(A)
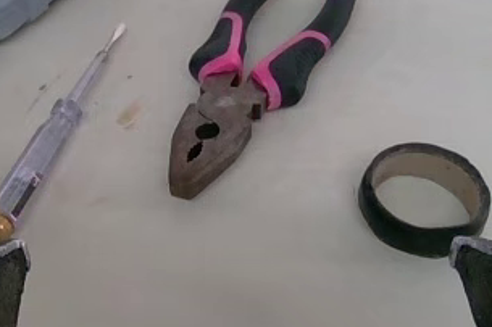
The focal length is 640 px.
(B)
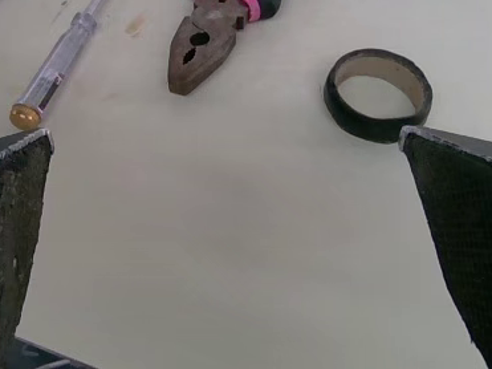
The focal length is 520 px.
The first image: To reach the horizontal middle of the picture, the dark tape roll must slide left.
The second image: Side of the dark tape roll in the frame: right.
